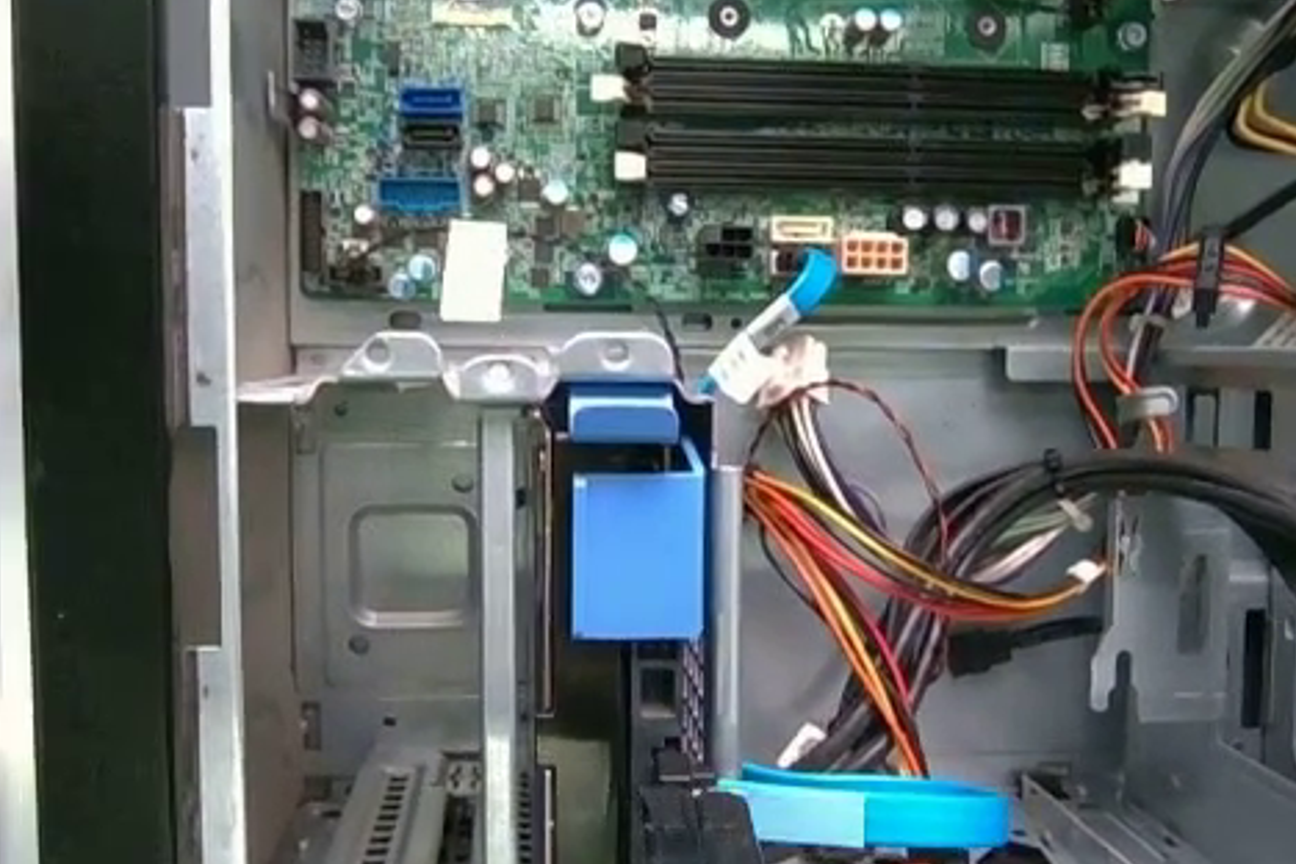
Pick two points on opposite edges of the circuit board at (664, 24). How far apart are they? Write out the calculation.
Real span ≈ 24.4 cm
Endpoints: (294, 24), (1147, 24)
Span in the image = 1147 - 294 = 853 px
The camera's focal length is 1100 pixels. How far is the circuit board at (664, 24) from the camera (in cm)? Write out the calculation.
Distance from the camera = focal length × real span / span in the image = 1100 × 24.4 / 853 = 31.5 cm
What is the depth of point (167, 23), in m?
0.150
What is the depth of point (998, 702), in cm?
34.6
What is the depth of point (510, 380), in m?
0.168
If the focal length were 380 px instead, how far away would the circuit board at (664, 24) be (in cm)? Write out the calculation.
Distance from the camera = focal length × real span / span in the image = 380 × 24.4 / 853 = 10.9 cm
